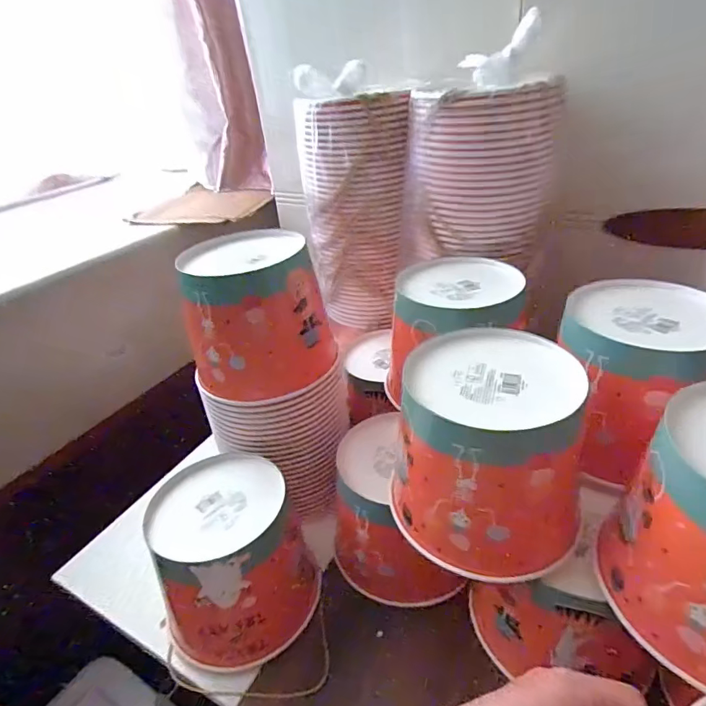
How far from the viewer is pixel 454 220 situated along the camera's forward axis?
556mm

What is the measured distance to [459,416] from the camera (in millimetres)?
324

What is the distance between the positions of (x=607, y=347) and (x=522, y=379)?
87 mm

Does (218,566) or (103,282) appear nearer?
(218,566)

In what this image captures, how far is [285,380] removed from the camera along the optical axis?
0.496 meters

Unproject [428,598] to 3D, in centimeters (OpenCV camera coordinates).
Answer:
(7.6, 24.7, 47.4)

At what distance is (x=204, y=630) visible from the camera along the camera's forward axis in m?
0.427

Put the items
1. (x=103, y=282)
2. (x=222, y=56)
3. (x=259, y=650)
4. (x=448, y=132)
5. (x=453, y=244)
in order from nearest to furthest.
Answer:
(x=259, y=650), (x=448, y=132), (x=453, y=244), (x=103, y=282), (x=222, y=56)

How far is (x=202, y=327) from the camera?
1.507 feet

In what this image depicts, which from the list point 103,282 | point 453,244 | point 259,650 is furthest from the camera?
point 103,282

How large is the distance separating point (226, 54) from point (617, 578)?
1.165 meters

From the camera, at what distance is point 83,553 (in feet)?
1.913

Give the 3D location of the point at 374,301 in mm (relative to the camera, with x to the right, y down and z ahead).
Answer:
(31, -76, 688)

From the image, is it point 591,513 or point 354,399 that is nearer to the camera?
point 591,513

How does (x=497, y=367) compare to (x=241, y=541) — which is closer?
(x=497, y=367)

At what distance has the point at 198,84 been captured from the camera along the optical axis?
114.4 cm

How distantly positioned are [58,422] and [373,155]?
0.674m

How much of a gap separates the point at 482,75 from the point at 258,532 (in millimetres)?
513

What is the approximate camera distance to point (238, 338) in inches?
18.06

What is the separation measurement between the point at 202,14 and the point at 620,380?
43.25 inches

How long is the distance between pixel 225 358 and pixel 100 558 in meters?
0.346

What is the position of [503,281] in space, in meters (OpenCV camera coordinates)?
(0.157, -0.074, 0.490)

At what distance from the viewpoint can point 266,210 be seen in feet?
3.421
